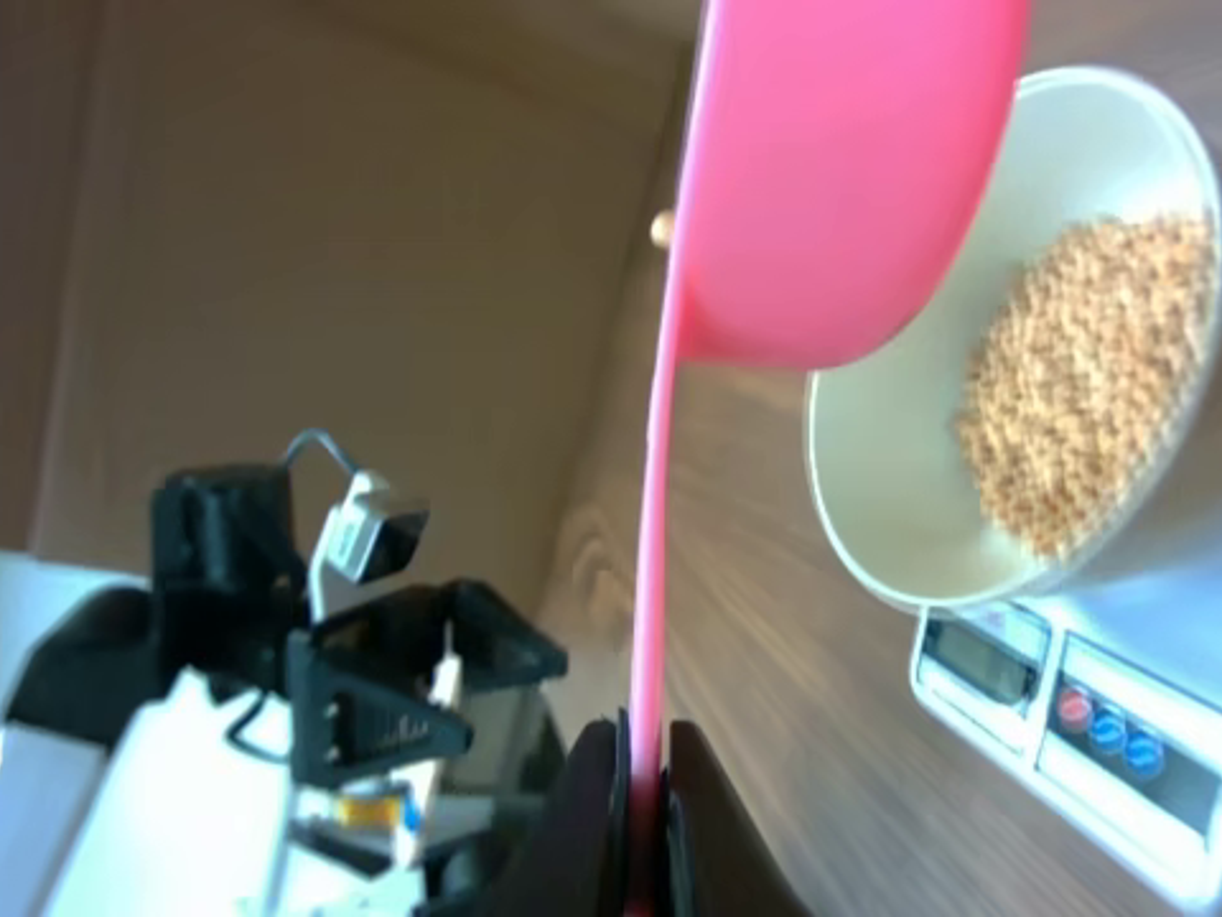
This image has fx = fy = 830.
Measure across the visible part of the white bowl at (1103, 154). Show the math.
Actual span: about 14.6 cm
Edges: (901, 606), (1221, 155)
Apparent span = sqrt((1221 - 901)^2 + (606 - 155)^2) = 553 px
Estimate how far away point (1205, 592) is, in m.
0.248
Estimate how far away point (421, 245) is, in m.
0.955
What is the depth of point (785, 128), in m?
0.104
